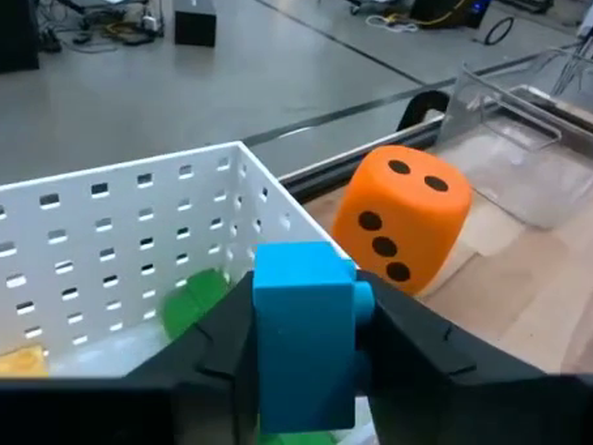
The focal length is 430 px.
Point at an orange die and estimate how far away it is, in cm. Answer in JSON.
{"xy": [405, 204], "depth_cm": 27.6}
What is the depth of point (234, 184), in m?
0.22
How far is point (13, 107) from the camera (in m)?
1.92
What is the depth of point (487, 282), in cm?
34.3
